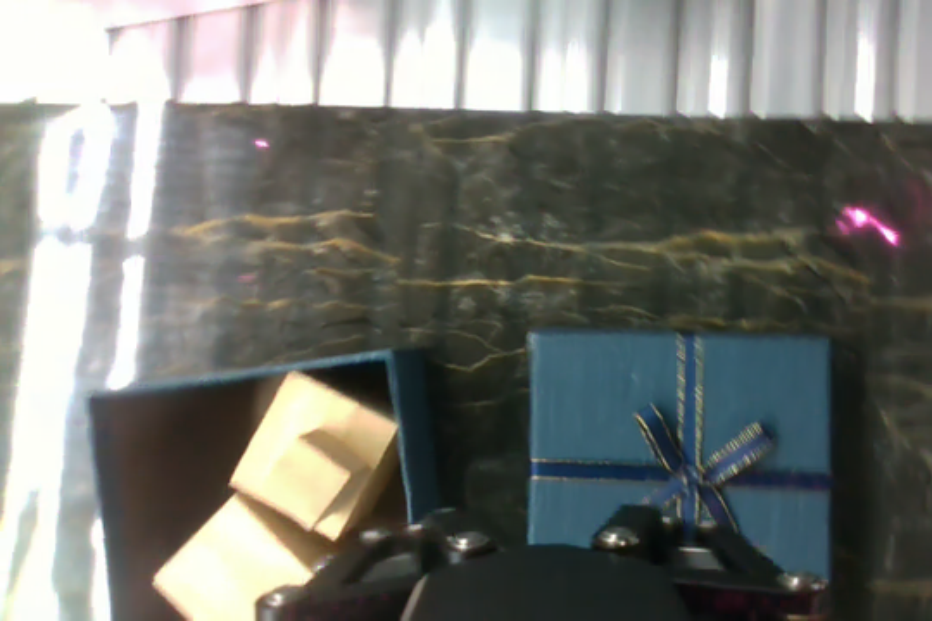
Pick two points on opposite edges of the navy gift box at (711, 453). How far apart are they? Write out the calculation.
Actual size ≈ 14.6 cm
Endpoints: (531, 450), (828, 456)
Size in pixels = √((828 − 531)² + (456 − 450)²) = 297 px
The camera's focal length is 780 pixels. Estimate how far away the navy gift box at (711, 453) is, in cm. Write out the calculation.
Distance from the camera = focal length × actual size ÷ size in pixels = 780 × 14.6 ÷ 297 = 38.3 cm
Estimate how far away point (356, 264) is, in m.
0.429
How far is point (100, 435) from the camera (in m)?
0.360
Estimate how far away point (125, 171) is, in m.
0.434
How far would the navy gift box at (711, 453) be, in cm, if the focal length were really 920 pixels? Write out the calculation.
Distance from the camera = focal length × actual size ÷ size in pixels = 920 × 14.6 ÷ 297 = 45.2 cm
